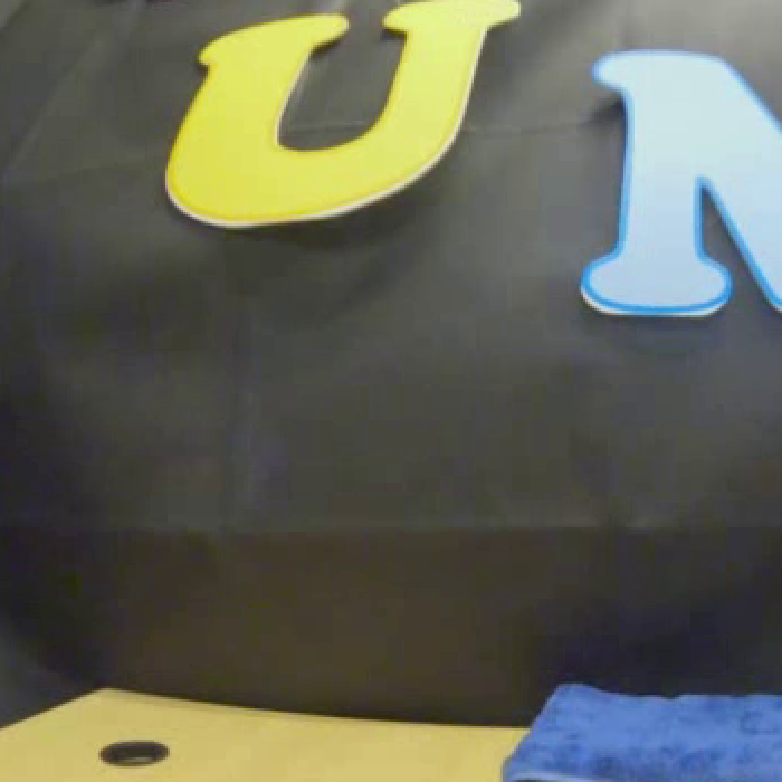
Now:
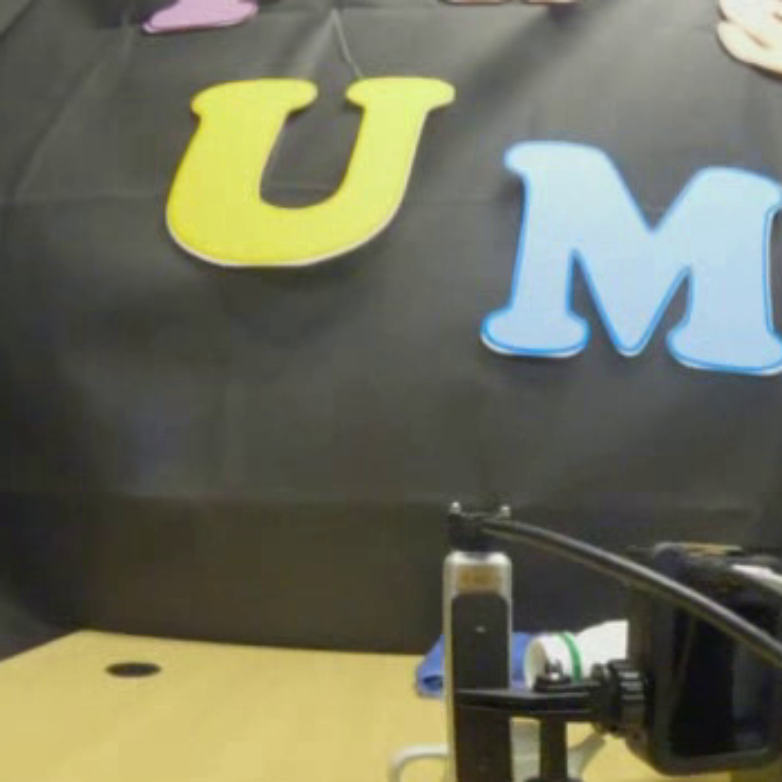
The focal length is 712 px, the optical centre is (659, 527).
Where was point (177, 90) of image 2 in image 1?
[185, 46]
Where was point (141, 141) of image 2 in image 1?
[143, 104]
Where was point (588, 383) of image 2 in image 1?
[735, 350]
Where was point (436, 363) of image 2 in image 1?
[522, 333]
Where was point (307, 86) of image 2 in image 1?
[336, 20]
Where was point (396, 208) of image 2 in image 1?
[454, 137]
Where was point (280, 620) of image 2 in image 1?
[332, 683]
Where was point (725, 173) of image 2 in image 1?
out of view
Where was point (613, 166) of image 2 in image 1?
[738, 76]
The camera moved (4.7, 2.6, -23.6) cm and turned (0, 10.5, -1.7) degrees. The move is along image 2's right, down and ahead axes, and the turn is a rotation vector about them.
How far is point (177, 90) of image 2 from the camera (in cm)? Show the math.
Same point in image 1: (185, 46)
Lens distortion: too large to triangulate
Depth ~ 63.4 cm
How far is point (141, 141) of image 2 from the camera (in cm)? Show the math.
Same point in image 1: (143, 104)
Lens distortion: too large to triangulate
Depth ~ 62.8 cm
